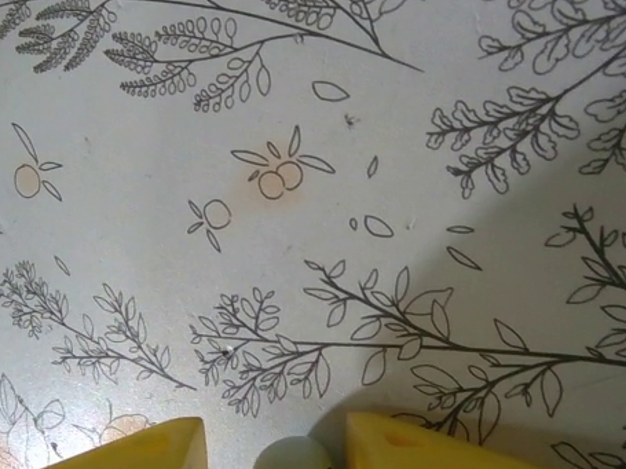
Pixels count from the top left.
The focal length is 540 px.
The z-distance from the camera to the floral-print table at pixel <238, 114> is 9.6 centimetres.
The point at <259, 425> lies at roughly 10.2 centimetres from the camera.
Going straight from the floral-print table at pixel <238, 114> to the point at <52, 182> covers 5.0 centimetres.
